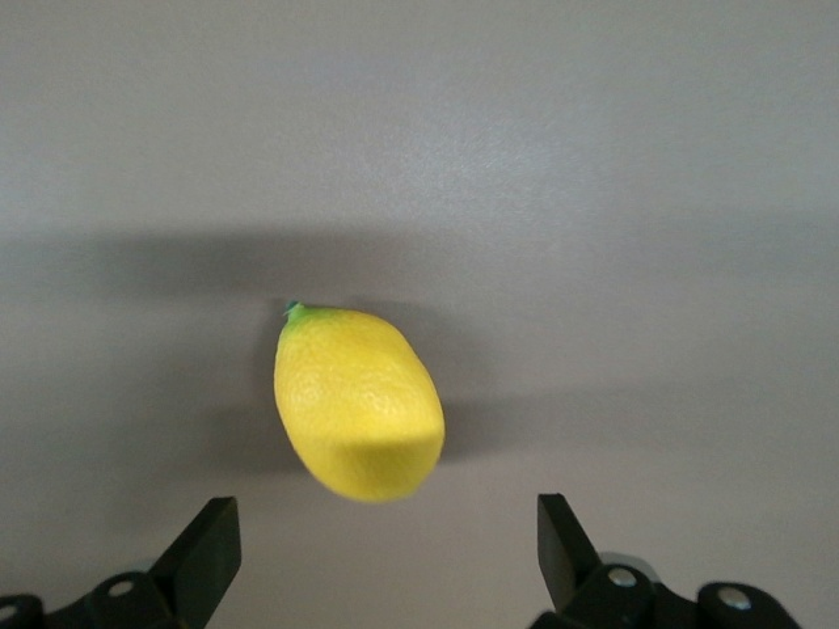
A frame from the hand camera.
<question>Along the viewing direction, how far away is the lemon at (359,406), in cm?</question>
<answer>18.6</answer>
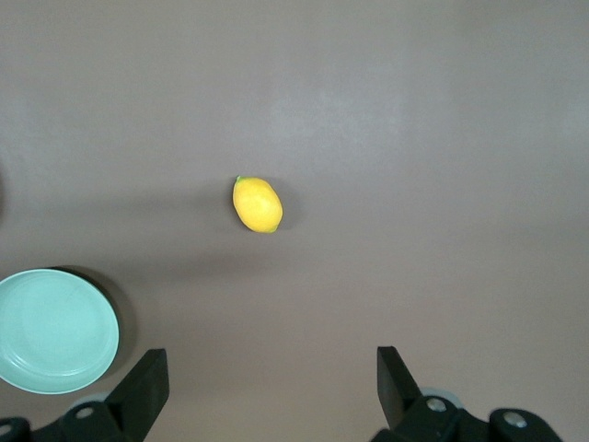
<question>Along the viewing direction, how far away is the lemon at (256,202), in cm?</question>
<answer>48.9</answer>
